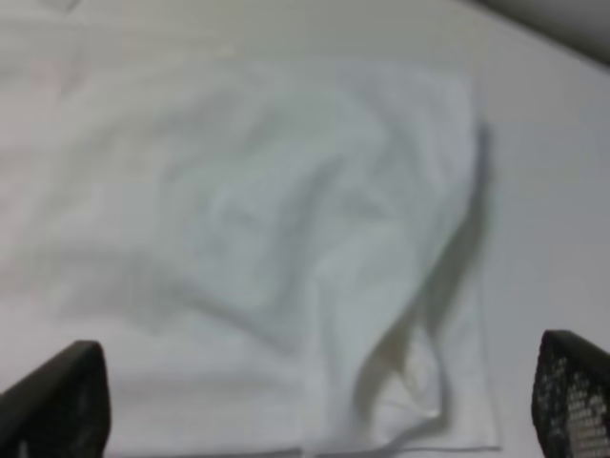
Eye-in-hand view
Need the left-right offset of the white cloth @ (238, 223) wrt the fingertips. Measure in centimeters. Around 3.8 centimeters to the left.
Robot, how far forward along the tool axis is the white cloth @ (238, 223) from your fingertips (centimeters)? I'd say 18.7 centimeters.
